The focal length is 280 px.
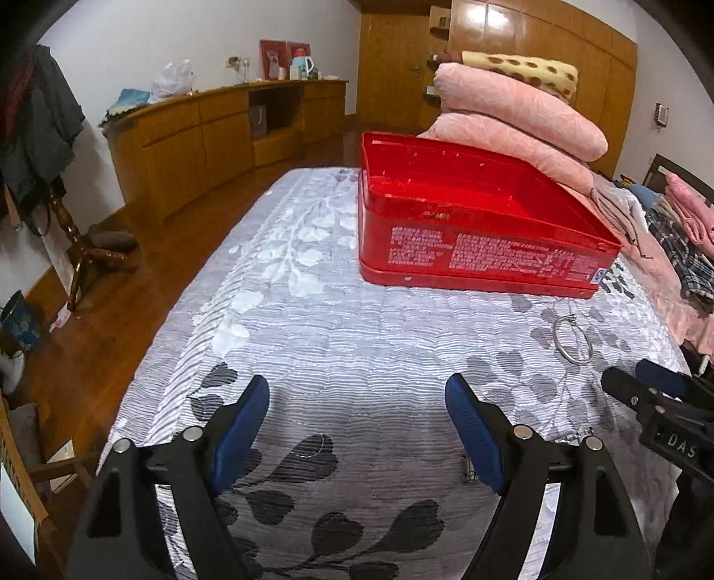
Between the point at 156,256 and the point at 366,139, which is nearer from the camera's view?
the point at 366,139

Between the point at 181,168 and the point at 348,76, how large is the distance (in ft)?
9.634

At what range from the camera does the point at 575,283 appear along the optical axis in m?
0.191

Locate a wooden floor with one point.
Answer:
(103, 304)

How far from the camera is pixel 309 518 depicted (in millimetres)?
91

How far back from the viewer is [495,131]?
2.248ft

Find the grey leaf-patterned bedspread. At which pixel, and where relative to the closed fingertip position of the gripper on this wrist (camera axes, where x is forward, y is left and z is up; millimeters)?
(339, 339), offset (32, 10, 13)

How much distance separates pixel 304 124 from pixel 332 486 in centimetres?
234.0

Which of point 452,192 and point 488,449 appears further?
point 452,192

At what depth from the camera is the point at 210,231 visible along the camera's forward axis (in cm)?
113.0

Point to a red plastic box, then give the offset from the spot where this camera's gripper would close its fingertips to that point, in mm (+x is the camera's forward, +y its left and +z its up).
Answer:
(482,250), offset (42, -86, 71)

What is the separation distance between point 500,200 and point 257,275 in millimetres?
346

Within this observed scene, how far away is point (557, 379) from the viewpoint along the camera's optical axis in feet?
0.478

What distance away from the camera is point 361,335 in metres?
0.166

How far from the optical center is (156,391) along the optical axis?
0.406 feet

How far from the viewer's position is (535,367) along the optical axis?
0.152m

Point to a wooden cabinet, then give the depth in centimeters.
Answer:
[214, 130], 115.2 centimeters

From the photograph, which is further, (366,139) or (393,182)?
(393,182)

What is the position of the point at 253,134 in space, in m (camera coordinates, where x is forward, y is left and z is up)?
(1.469, 0.687, 1.118)

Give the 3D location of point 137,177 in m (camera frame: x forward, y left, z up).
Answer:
(0.951, 1.126, 0.645)

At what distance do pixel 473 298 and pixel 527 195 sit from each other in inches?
10.21
